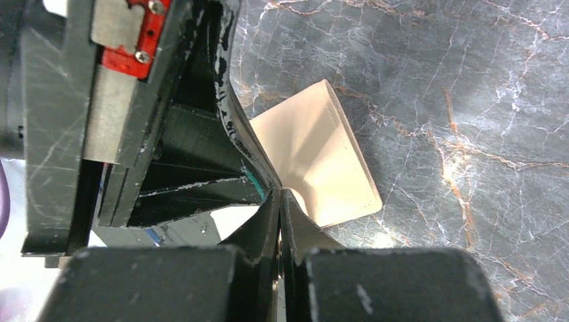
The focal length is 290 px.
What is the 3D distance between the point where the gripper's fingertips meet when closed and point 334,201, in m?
0.030

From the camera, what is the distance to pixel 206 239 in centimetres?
22.6

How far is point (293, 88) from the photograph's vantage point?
0.176 m

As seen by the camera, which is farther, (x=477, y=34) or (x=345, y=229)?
(x=345, y=229)

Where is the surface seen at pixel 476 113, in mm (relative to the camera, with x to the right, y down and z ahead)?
(93, -24, 138)

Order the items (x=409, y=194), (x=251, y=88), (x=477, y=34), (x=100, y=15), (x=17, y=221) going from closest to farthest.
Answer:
(x=100, y=15) → (x=477, y=34) → (x=409, y=194) → (x=251, y=88) → (x=17, y=221)

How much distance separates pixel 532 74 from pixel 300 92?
10.6 cm

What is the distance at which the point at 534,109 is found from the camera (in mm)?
129

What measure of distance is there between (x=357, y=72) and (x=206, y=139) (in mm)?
96

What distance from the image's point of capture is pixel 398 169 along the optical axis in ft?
0.519

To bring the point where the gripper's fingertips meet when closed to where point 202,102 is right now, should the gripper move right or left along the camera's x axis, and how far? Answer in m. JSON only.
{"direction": "left", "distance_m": 0.023}

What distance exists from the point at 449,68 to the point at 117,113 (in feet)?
0.475

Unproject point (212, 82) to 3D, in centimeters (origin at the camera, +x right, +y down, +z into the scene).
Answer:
(-2.0, -2.3, 8.4)

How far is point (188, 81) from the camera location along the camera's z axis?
0.273 feet

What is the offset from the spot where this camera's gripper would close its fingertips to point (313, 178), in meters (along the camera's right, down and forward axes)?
(0.018, -0.008, 0.011)

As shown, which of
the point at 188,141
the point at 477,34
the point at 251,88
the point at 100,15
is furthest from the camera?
the point at 251,88

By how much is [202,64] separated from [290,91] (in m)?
0.103

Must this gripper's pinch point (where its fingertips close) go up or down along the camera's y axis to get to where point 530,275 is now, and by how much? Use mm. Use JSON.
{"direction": "down", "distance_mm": 38}

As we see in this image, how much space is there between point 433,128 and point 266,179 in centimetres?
8.9

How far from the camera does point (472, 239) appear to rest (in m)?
0.148

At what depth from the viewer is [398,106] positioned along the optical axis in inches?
6.01

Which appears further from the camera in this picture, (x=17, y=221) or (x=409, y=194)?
(x=17, y=221)

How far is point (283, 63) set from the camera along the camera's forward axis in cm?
17.6

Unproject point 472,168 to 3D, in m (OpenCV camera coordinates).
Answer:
(0.094, 0.003, 0.143)

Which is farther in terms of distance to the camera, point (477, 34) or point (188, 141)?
point (477, 34)

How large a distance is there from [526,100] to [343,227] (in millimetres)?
111

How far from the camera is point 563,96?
12.4cm
